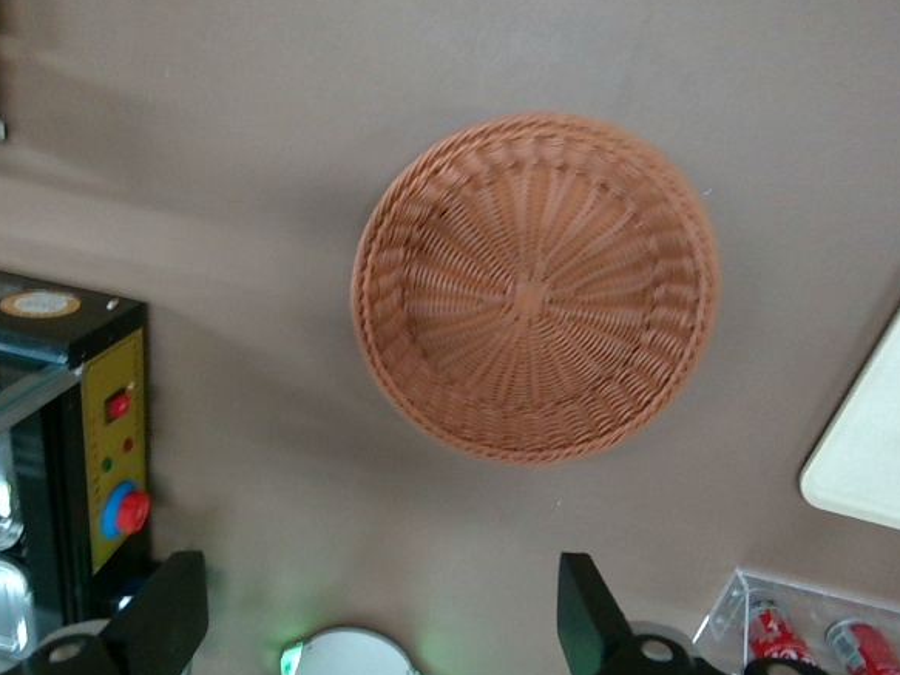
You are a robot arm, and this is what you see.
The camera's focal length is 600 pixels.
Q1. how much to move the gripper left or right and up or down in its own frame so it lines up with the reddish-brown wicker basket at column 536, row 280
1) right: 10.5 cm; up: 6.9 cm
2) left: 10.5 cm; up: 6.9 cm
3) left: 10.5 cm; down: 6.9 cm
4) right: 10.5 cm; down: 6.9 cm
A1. 1

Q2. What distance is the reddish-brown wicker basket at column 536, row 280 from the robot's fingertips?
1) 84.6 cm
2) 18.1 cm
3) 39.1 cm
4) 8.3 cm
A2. 3

